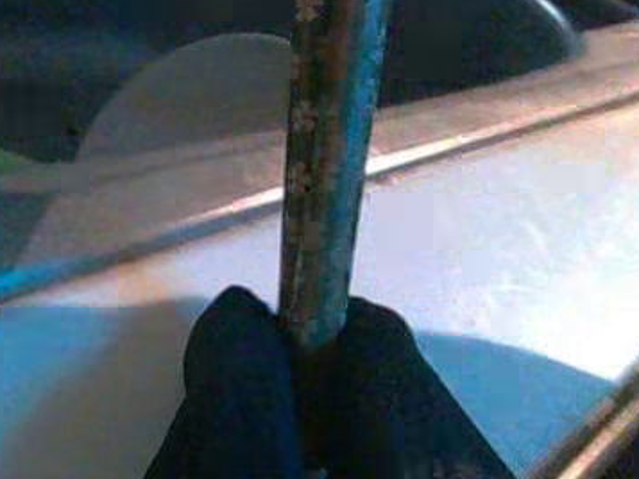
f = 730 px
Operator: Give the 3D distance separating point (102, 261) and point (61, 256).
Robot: About 0.7 cm.
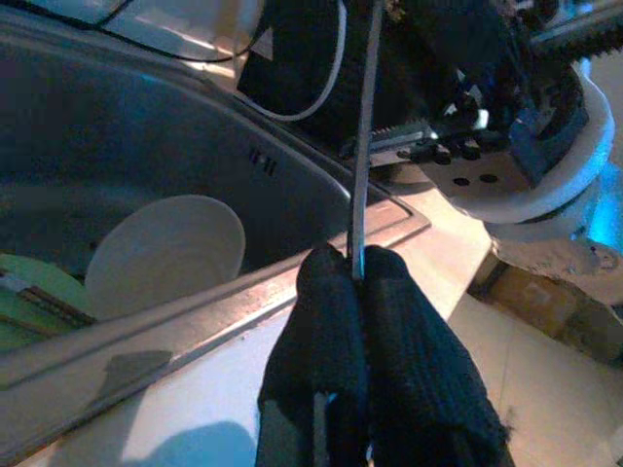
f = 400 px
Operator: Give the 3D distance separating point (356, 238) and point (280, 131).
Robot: About 44.0 cm.
